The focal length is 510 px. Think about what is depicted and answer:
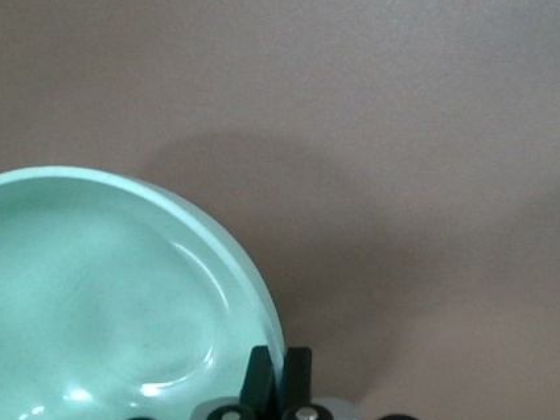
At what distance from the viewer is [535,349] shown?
0.205 m

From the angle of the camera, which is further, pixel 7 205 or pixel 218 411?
pixel 7 205

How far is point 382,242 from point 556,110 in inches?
3.29

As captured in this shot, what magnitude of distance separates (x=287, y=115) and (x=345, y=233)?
0.172ft

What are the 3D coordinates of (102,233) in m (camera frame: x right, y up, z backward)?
(-0.061, -0.008, -0.182)

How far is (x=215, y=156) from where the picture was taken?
20.7 cm

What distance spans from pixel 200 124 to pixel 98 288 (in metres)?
0.072

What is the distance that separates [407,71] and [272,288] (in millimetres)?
102

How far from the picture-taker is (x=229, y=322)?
19.1 centimetres

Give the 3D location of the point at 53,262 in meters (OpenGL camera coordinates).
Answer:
(-0.078, -0.018, -0.182)

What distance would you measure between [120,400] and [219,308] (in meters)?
0.054

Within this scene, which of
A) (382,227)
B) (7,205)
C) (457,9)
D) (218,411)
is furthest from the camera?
(382,227)

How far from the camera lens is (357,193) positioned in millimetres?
202

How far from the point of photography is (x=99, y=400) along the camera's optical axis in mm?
200

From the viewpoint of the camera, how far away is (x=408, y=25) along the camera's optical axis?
0.609ft

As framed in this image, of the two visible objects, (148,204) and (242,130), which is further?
(242,130)

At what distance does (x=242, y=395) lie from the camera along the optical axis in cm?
13.4

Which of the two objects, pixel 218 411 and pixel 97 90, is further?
pixel 97 90

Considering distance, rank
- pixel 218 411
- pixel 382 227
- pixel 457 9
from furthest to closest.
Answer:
1. pixel 382 227
2. pixel 457 9
3. pixel 218 411

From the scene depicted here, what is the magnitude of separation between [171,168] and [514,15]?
14.5 cm

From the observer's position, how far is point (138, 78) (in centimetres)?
20.5

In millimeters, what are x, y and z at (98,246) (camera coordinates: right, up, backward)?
(-63, -13, -185)

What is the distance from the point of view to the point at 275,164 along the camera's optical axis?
0.671 feet
